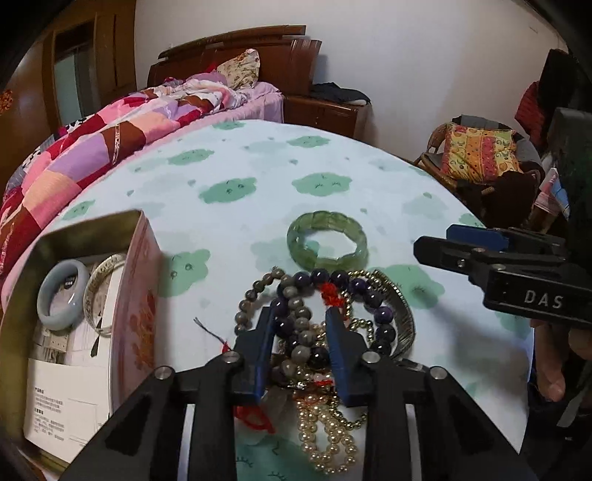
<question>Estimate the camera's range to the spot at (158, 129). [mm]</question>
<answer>Roughly 723 millimetres</answer>
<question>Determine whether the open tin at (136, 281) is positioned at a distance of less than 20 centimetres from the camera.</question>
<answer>Yes</answer>
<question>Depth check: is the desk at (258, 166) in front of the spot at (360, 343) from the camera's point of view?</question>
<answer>No</answer>
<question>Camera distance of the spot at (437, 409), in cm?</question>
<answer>Roughly 4.7 centimetres</answer>
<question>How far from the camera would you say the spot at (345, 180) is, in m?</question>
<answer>Roughly 0.260 metres</answer>
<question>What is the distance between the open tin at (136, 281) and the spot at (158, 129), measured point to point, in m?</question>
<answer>Roughly 0.958 metres</answer>
